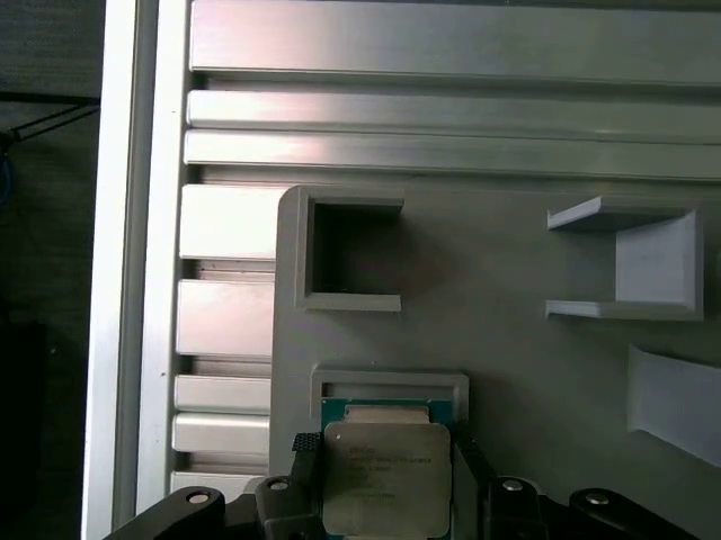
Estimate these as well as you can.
The depth of the point at column 629, row 369 exceeds that of the cpu located at column 385, row 478 by thirty-one millimetres.
The estimated depth of the shallow framed nest located at column 389, row 381 from the camera is one hundred sixty-five millimetres.
The Euclidean distance from the point at column 37, row 471 to the shallow framed nest located at column 389, row 381 measures one thousand two hundred four millimetres.
The picture puts the point at column 294, row 469 at a depth of one hundred twenty-four millimetres.
